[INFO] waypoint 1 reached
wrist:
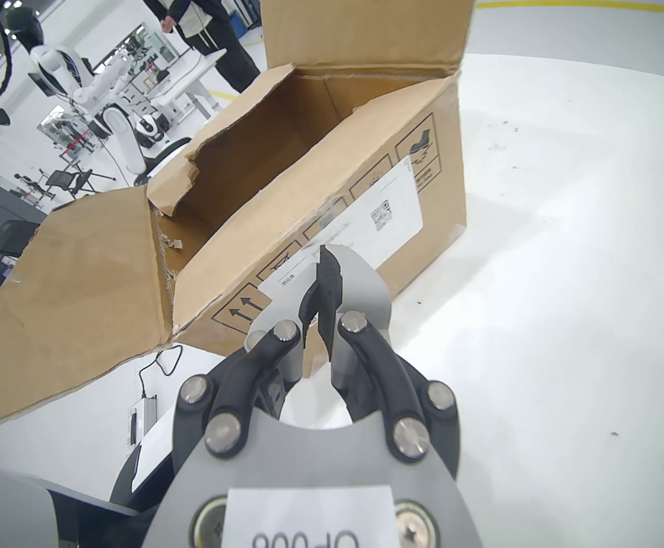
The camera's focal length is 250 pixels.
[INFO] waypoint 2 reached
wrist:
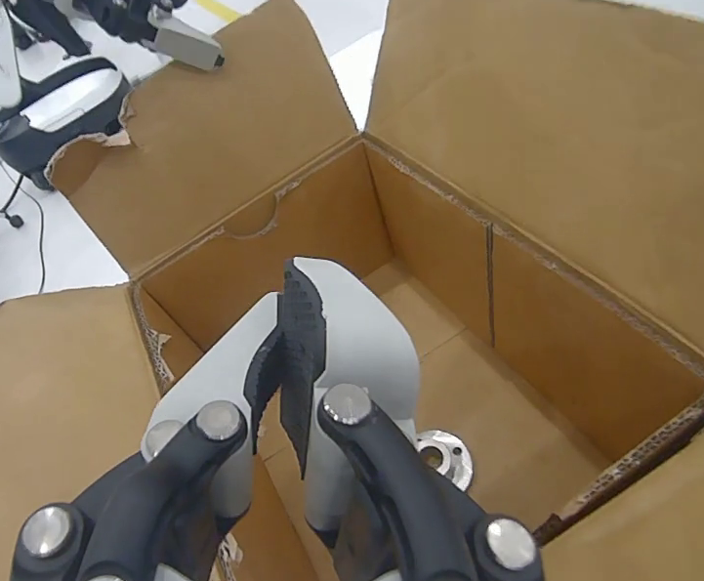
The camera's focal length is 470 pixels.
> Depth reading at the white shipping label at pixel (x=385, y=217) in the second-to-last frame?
179mm.
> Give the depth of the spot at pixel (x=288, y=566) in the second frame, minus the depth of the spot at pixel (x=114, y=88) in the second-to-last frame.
-1291mm.
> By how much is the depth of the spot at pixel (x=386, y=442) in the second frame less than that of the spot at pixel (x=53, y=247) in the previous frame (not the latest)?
135mm.
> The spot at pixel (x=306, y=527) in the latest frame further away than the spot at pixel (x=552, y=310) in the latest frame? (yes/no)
Yes.
